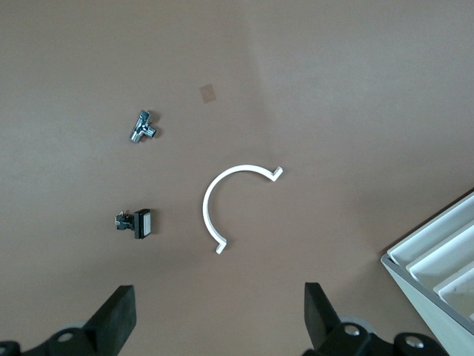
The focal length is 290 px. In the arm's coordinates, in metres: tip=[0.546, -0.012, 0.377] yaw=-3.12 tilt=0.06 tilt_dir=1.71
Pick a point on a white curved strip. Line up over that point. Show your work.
White curved strip: at (274, 176)
Going straight down, the gripper lands at: (232, 185)
Offset right in the image ~ 0.077 m
Offset up in the image ~ 0.016 m
Image right, in the arm's axes = (cos(yaw), sin(yaw)) = (cos(-3.12), sin(-3.12)) = (-1.000, -0.022)
Image up, in the arm's axes = (-sin(yaw), cos(yaw)) = (0.022, -1.000)
Move = offset right * image right + offset up * image up = 0.077 * (-1.000, -0.022) + 0.016 * (0.022, -1.000) = (-0.077, -0.018) m
Target = tip + move = (0.546, -0.012) + (-0.077, -0.018) = (0.469, -0.030) m
Distance to move = sqrt((-0.077)**2 + (-0.018)**2) = 0.079 m
Lined up before moving (within 0.02 m)? 0.079 >= 0.02, so no
